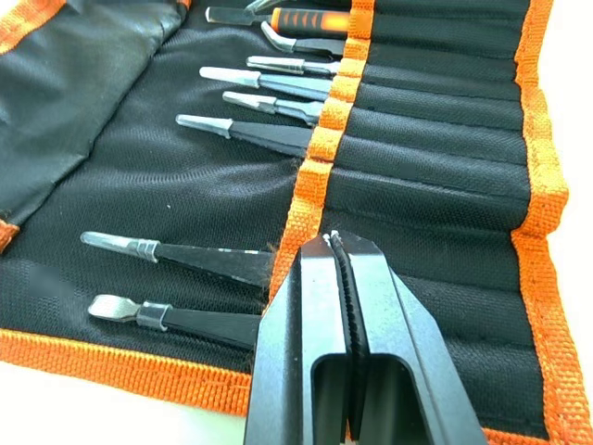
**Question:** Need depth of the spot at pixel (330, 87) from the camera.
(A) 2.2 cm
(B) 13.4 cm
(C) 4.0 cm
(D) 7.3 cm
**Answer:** B

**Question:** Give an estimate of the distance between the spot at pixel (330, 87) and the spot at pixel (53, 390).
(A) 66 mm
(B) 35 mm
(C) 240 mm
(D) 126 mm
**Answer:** D

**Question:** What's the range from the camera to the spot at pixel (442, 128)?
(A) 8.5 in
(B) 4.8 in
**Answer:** B

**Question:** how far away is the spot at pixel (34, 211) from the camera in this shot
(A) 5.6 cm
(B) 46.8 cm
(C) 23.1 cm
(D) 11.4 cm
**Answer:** D

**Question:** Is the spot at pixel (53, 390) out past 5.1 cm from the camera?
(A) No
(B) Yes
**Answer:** B

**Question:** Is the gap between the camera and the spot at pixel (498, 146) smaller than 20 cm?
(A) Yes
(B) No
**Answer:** A

